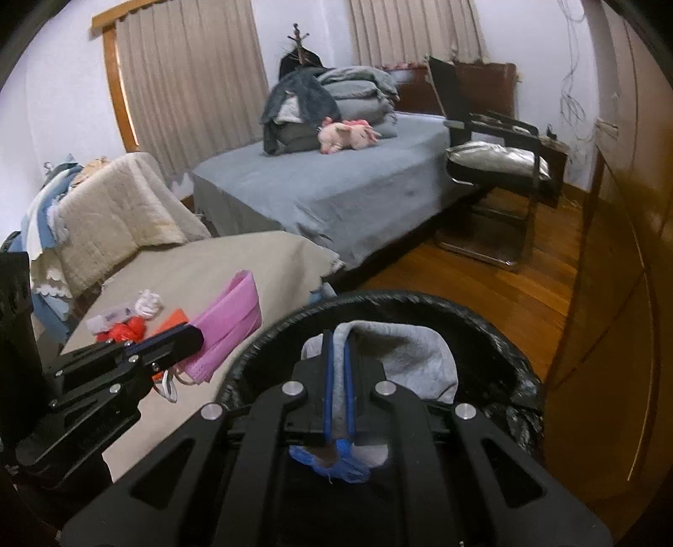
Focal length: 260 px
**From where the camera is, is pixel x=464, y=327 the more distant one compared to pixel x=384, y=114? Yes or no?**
No.

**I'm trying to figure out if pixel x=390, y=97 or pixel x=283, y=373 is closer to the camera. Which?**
pixel x=283, y=373

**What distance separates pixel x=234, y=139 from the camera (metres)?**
2.26

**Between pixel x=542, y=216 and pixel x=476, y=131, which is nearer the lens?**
pixel x=476, y=131

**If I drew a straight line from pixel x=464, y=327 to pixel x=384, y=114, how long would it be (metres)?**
1.44

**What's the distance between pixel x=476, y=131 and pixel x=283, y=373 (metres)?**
1.00

